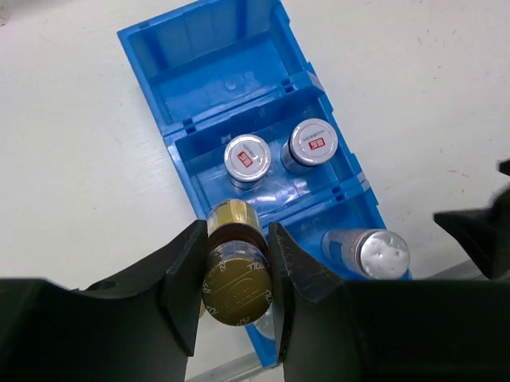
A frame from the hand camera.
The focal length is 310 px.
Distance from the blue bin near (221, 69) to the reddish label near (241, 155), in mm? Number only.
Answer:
193
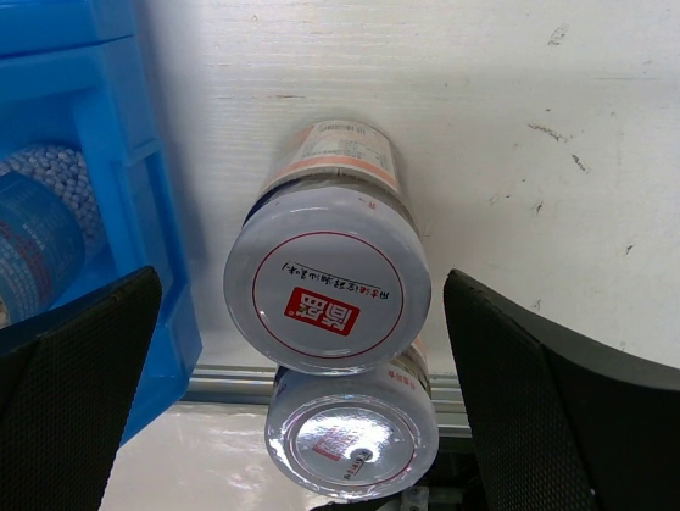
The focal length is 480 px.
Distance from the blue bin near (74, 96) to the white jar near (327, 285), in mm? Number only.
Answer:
103
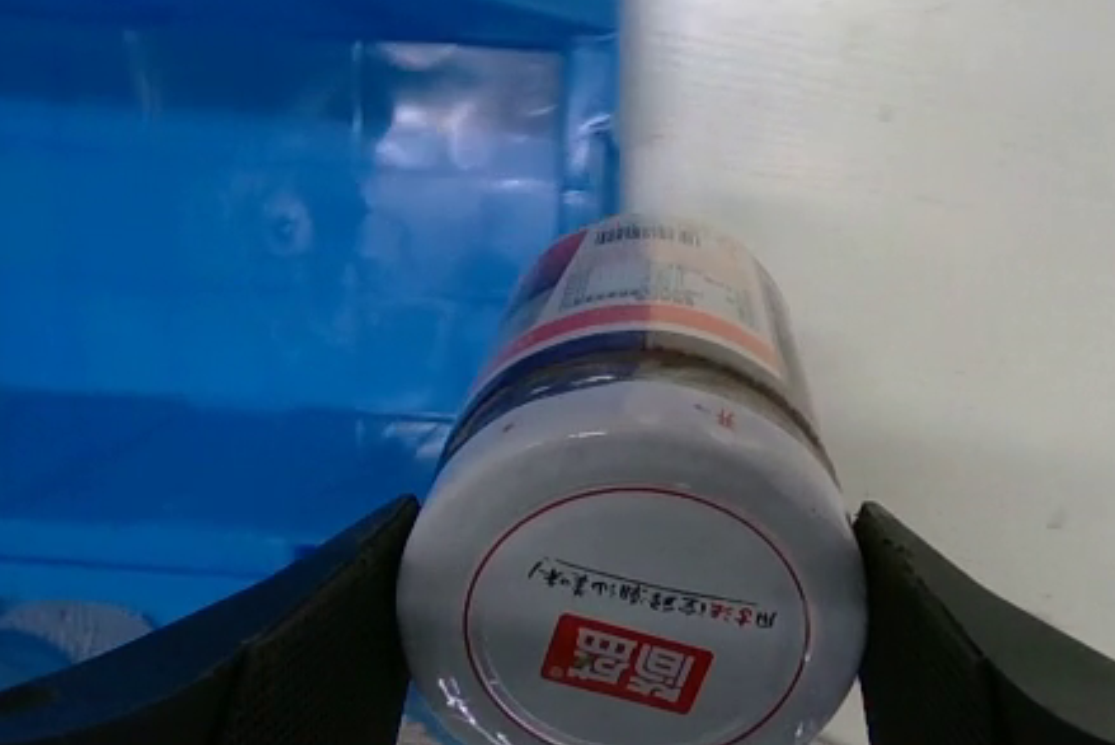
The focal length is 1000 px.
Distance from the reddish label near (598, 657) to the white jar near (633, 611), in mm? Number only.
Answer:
9
